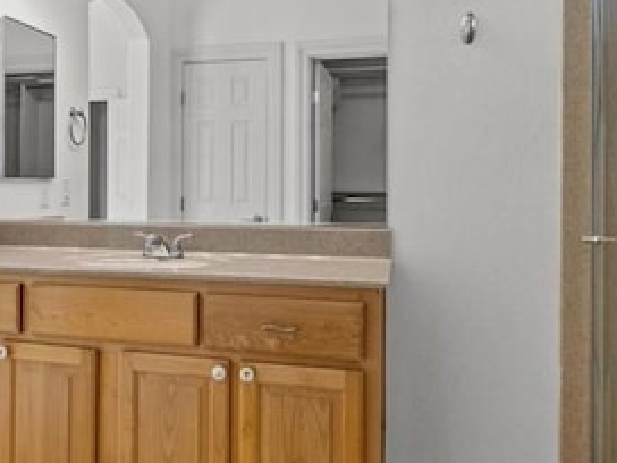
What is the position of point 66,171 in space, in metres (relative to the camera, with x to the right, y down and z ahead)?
(-0.90, -0.22, 2.83)

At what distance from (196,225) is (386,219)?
652mm

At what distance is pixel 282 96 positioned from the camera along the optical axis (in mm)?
2643

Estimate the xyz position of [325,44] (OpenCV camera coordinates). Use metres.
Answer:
(0.05, -0.62, 2.60)

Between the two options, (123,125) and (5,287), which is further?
(123,125)

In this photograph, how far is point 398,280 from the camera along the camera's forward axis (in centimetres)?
260

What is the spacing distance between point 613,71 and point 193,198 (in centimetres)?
135

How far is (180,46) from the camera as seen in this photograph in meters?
2.71

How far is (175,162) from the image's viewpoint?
2.73 metres

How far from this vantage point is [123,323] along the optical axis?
2.12m

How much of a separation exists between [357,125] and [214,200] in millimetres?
552

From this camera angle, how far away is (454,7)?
251cm

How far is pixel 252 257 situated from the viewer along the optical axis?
2.60 m

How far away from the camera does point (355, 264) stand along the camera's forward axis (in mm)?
2437

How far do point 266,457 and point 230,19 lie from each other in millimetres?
1459

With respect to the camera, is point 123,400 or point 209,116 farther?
point 209,116

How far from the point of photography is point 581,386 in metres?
2.50

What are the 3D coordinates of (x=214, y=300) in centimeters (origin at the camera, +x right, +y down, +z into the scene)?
(-25, 18, 207)

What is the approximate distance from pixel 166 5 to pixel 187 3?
0.26 feet

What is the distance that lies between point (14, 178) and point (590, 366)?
2.06m
